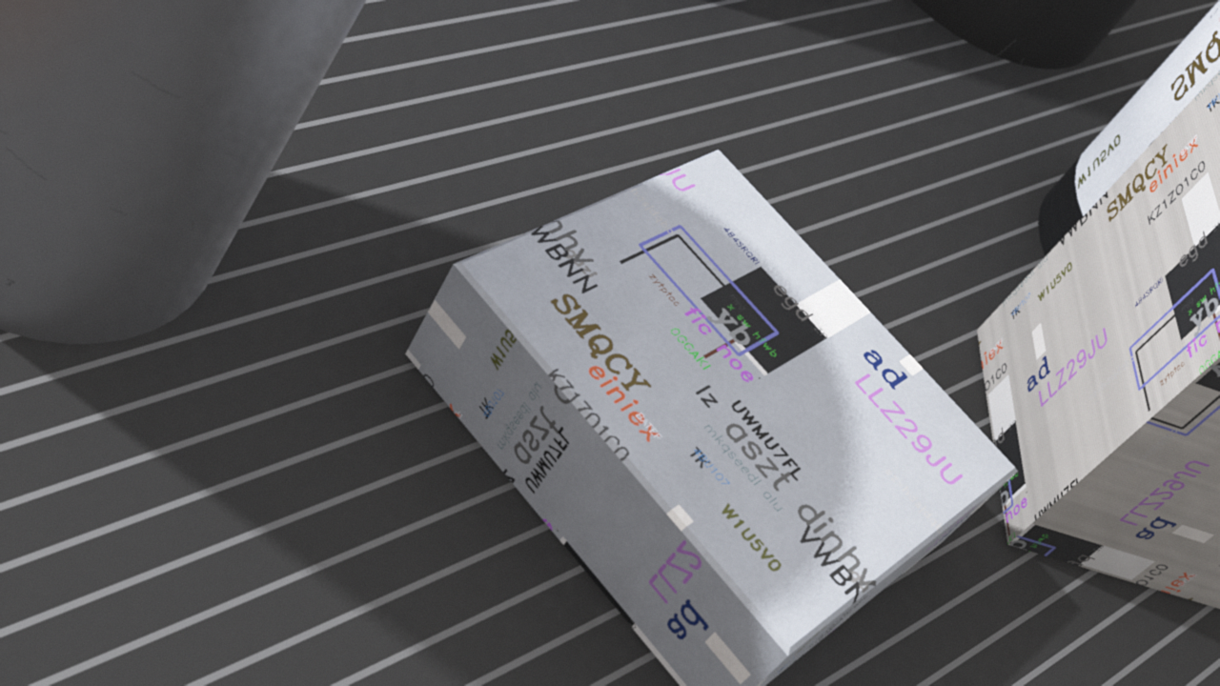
Operator: Measure the surface at column 245, row 164 to the box at pixel column 704, row 418, straight line. Give it in millimeters.
Robot: 85mm or so.
Operator: What distance is the box at pixel column 704, row 418 from the camera at in millimeters?
Robot: 270mm from the camera.
Operator: Less than 600mm from the camera: is that where the surface at column 201, row 165 is? (yes/no)
Robot: yes
Operator: What is the depth value of the surface at column 981, row 470 in millimeters?
Robot: 290mm, roughly.
Operator: is the surface at column 245, row 164 behind the surface at column 650, row 97 depth-wise
(yes/no)
Robot: no
Operator: Estimate the distance between the camera and the surface at column 40, row 30. Give it in millimeters.
Robot: Roughly 204mm from the viewpoint.
Operator: Estimate how far from the lens the surface at column 555, row 222 is. Give it in millimeters.
Robot: 284mm.
